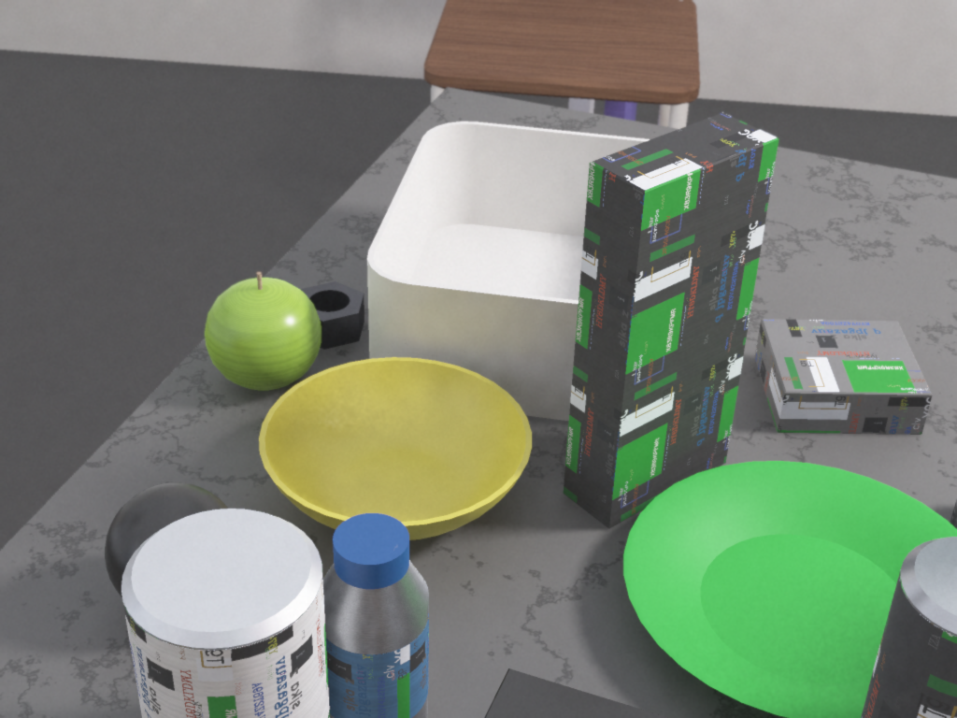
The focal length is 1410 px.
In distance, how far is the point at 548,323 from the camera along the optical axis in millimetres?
749

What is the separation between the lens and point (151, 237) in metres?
2.67

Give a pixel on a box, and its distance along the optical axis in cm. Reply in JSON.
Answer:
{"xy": [841, 377], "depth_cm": 77.5}

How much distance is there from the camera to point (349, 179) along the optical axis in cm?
288.7

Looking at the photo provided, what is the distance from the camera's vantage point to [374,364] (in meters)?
0.76

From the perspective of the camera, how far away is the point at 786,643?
643 millimetres

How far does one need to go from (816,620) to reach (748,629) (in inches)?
1.33

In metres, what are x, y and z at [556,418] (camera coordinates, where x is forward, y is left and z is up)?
(0.783, -0.044, -0.033)

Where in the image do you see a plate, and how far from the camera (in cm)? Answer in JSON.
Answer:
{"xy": [776, 580], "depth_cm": 67.7}

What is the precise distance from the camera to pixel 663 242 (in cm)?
62.5

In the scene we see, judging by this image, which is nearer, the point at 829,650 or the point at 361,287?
the point at 829,650

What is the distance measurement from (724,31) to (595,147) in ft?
7.81

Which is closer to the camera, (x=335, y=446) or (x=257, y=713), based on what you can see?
(x=257, y=713)

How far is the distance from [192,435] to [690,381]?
271 millimetres

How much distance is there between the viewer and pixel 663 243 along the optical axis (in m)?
0.62

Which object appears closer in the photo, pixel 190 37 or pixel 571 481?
pixel 571 481

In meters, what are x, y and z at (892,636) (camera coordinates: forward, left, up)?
(0.506, -0.149, -0.100)

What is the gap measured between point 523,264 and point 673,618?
0.33 metres

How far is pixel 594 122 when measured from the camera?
1.10 meters
